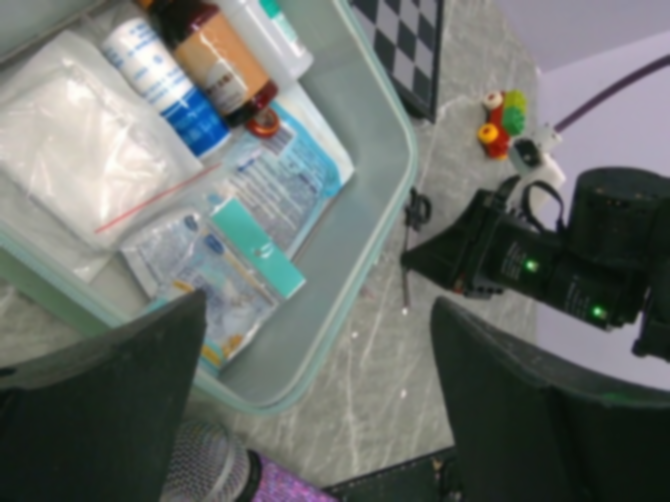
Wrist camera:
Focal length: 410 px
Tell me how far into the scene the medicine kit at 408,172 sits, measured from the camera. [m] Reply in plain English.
Its depth is about 0.333 m.
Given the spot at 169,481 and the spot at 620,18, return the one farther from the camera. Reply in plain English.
The spot at 620,18 is further.
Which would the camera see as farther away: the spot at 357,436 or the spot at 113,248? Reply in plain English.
The spot at 357,436, it's more distant.
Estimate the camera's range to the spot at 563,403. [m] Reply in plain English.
Its depth is about 0.063 m.
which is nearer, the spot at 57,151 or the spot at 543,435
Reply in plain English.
The closer one is the spot at 543,435.
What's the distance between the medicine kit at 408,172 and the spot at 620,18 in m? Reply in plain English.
Somewhere around 0.683 m.
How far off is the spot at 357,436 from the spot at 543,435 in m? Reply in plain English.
I'd say 0.355 m.
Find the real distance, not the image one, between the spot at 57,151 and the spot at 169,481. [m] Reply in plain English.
Somewhere around 0.189 m.
